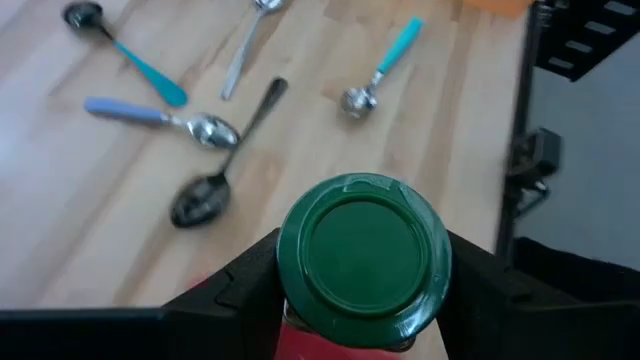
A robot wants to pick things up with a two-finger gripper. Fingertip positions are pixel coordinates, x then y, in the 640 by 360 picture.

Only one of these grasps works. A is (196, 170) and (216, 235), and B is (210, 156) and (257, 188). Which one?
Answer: A

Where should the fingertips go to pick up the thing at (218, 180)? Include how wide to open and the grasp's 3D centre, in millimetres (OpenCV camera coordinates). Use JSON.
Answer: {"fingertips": [[181, 184], [228, 222]], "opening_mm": 60, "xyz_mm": [-112, 20, 305]}

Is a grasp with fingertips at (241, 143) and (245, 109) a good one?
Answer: No

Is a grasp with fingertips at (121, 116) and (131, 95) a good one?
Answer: No

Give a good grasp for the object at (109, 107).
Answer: [[157, 134], [166, 107]]

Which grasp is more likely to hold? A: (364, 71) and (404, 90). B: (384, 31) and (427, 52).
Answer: B

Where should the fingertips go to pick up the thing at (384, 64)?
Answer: [[381, 43], [414, 59]]

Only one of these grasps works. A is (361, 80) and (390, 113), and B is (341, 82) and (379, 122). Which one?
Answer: B

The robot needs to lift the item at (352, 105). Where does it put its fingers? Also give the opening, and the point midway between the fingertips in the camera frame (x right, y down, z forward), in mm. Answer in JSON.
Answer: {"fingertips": [[347, 85], [371, 121]], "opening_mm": 54, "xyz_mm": [42, -92, 374]}

